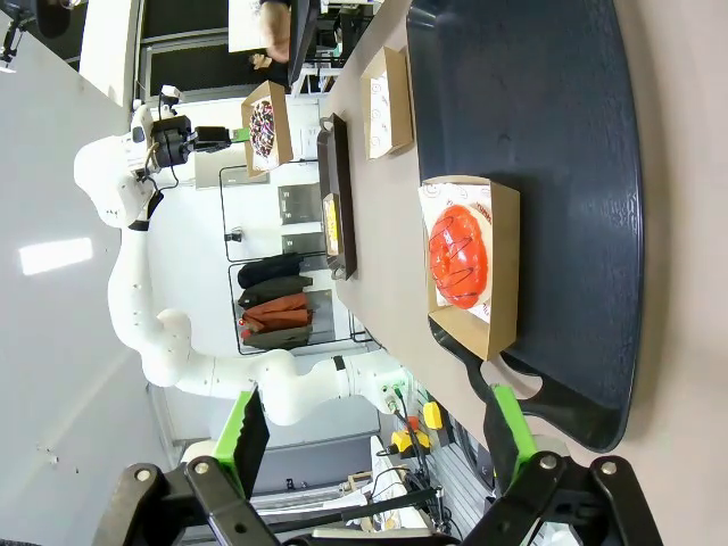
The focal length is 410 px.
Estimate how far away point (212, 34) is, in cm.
388.8
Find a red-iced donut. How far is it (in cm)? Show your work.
Position in the image: (458, 255)
Edge pixels: (458, 205), (458, 306)
Size in the image = 306 - 205 = 101 px
Real size ≈ 9.0 cm
Distance = focal length · real size / size in the image = 410 · 9.0 / 101 = 36.5 cm
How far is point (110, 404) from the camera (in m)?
2.831
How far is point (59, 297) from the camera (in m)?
2.279
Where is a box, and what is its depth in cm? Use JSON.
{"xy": [385, 102], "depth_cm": 54.4}
